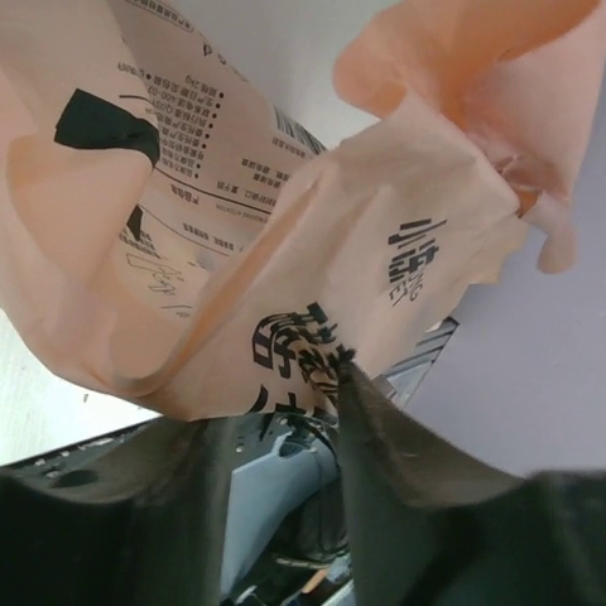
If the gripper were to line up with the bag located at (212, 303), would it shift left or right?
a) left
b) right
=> a) left
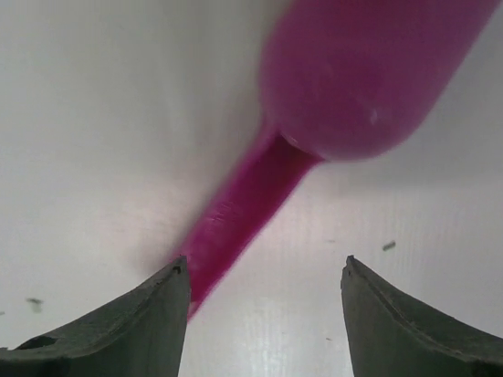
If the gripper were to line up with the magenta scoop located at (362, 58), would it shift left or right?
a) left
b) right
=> b) right
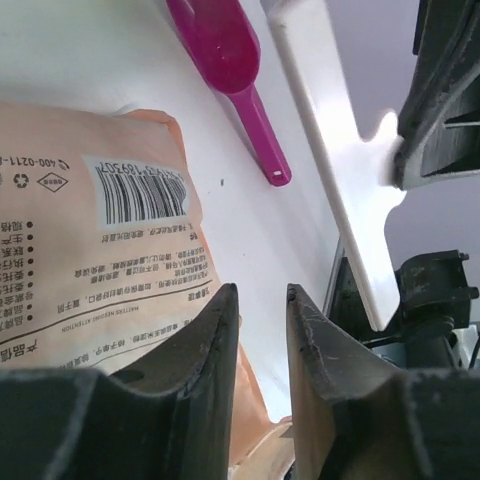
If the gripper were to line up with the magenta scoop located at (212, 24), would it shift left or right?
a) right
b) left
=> b) left
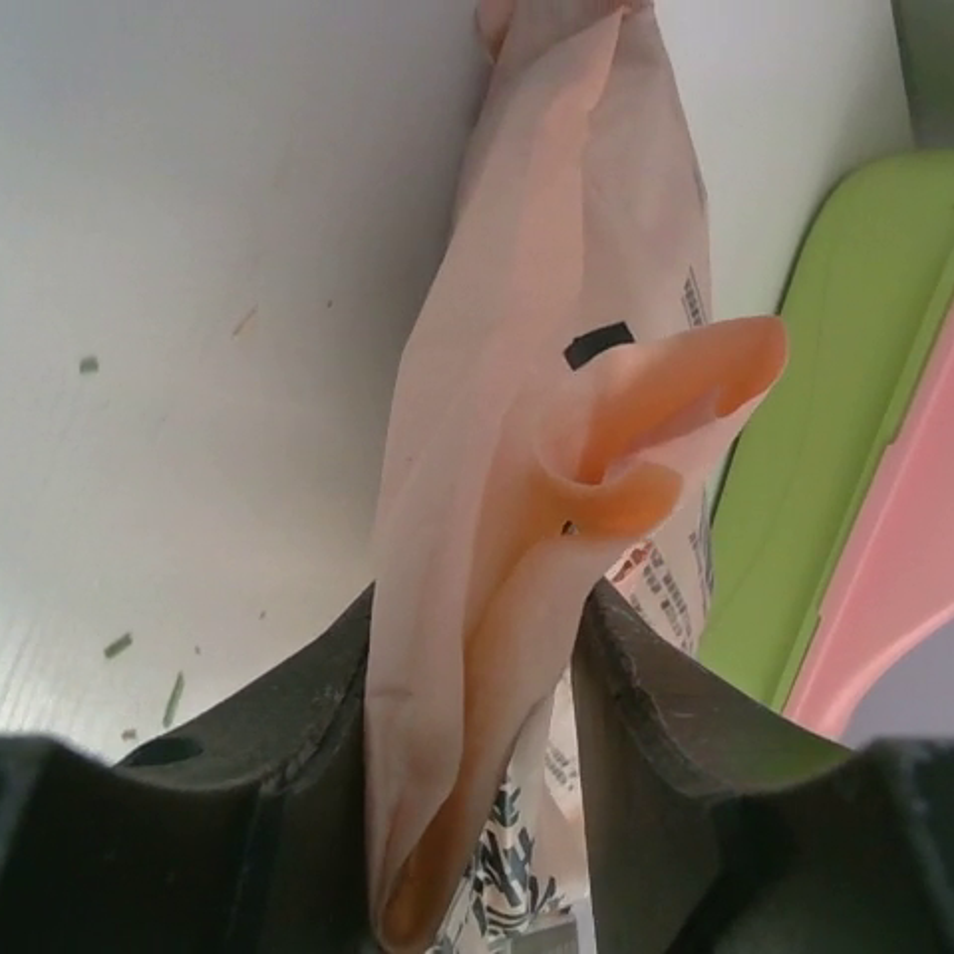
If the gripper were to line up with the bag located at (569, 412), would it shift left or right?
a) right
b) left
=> a) right
